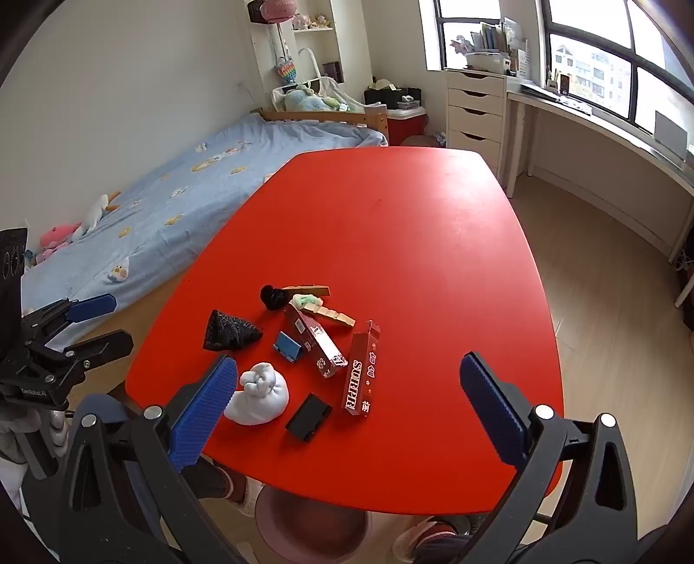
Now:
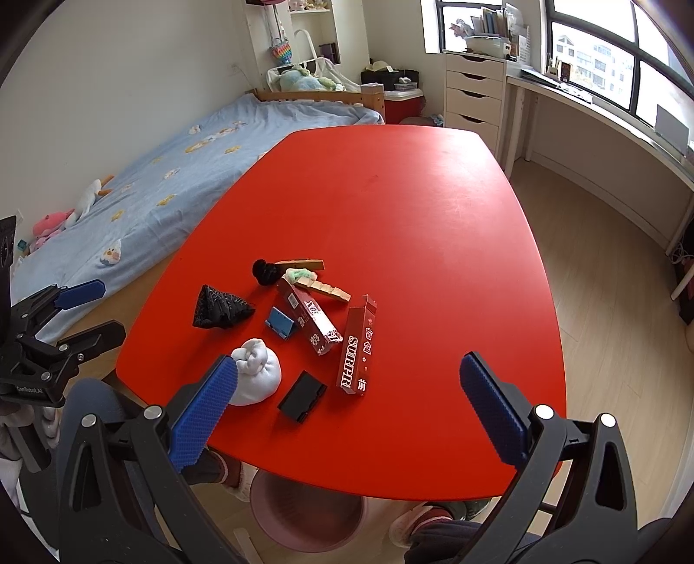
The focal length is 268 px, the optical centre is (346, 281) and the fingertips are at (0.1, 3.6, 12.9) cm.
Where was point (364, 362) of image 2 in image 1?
[368, 385]
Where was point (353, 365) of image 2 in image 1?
[357, 388]
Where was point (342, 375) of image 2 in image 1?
[347, 398]
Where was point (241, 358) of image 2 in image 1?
[251, 381]
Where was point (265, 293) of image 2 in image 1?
[273, 318]
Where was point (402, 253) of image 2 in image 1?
[405, 279]
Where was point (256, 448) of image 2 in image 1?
[263, 466]
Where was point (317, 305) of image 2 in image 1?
[323, 330]
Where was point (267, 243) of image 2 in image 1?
[274, 267]
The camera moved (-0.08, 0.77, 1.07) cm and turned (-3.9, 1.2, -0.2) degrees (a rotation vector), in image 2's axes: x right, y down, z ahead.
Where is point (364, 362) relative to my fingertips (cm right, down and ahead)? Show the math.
Match in image 1: (368, 385)
Lens distortion: small
With the camera's turn undone = (368, 385) rotated by (3.9, -1.2, 0.2) degrees = (362, 364)
Shift in x = 362 − 364 = -2 px, too small to triangulate
Depth ≈ 21.8 cm
Right of the camera ≈ 1.5 cm
Down from the camera ≈ 6.8 cm
From the fingertips = (right, down, depth) − fingertips = (1.5, 6.8, 21.8) − (0.1, 3.6, 12.9) = (1.4, 3.2, 8.9) cm
Is that point where the fingertips would close? no
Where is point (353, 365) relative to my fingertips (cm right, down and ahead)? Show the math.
Match in image 1: (357, 388)
Lens distortion: small
With the camera's turn undone = (357, 388) rotated by (3.9, -1.2, 0.2) degrees = (351, 367)
Shift in x = 351 − 353 = -2 px, too small to triangulate
Depth ≈ 21.0 cm
Right of the camera ≈ 0.5 cm
Down from the camera ≈ 6.9 cm
From the fingertips = (right, down, depth) − fingertips = (0.5, 6.9, 21.0) − (0.1, 3.6, 12.9) = (0.4, 3.3, 8.1) cm
Is that point where the fingertips would close? no
